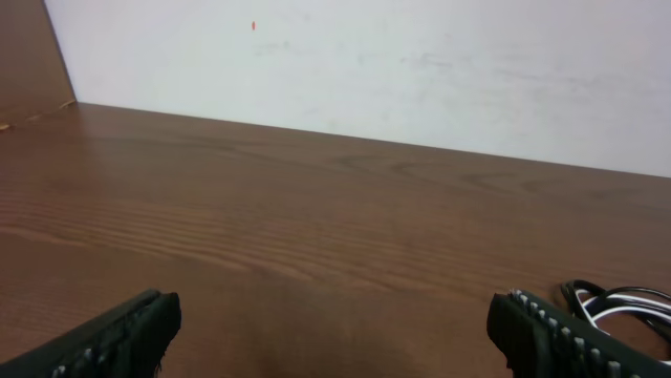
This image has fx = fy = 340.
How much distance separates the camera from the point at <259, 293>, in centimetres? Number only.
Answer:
30.0
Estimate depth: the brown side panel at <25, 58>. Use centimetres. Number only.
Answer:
54.0
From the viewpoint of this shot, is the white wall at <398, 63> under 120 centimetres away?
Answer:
Yes.
